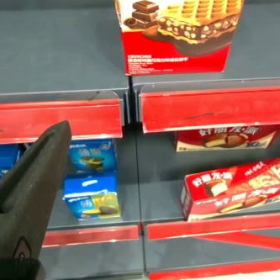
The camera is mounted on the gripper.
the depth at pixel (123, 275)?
~856 mm

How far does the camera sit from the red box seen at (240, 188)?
~504 mm

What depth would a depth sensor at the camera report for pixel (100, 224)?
~578 mm

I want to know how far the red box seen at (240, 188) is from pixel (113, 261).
~511 mm

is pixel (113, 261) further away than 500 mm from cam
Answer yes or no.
Yes

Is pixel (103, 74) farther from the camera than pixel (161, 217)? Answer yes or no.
No

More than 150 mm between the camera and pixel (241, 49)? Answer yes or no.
Yes

